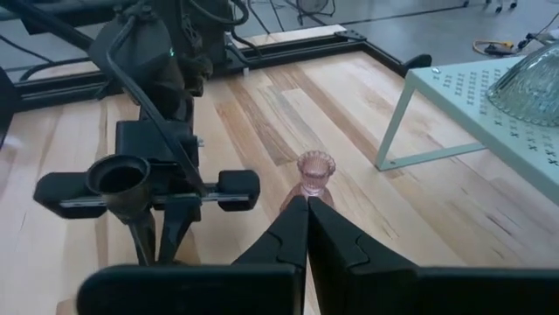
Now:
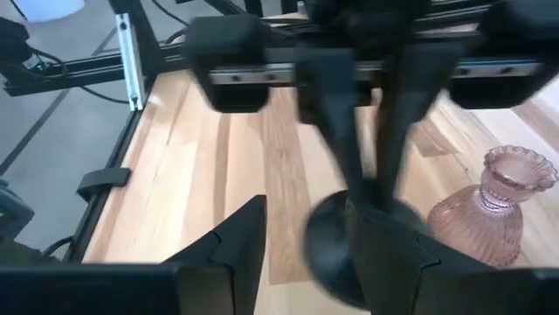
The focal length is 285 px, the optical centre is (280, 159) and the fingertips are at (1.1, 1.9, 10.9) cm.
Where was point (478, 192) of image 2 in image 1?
[302, 186]
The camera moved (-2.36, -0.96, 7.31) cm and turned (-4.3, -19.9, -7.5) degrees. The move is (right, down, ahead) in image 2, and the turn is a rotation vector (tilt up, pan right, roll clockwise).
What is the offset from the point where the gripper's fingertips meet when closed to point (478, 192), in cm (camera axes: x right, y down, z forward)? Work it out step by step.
Same point in image 1: (302, 186)
Lens distortion: small
With the camera's turn undone = (302, 186) rotated by (4.3, 19.9, 7.5) degrees = (405, 176)
Disparity in x = 405 - 478 = -73 px
Pixels from centre = 405 - 280 = 125 px
Depth = (focal length · move right - pixels from centre · move ahead) / disparity = (285 · (-2.36) - 125 · 7.31) / (-73) = (-672.6 - 913.75) / (-73) = -1586.35 / (-73) = 21.7 cm
Right of the camera ≈ 15.2 cm
Down from the camera ≈ 2.5 cm
From the fingertips = (right, down, depth) - fingertips = (15.2, 2.5, 21.7) - (1.1, 1.9, 10.9) = (14.1, 0.6, 10.8) cm
Is that point where the fingertips would close? no
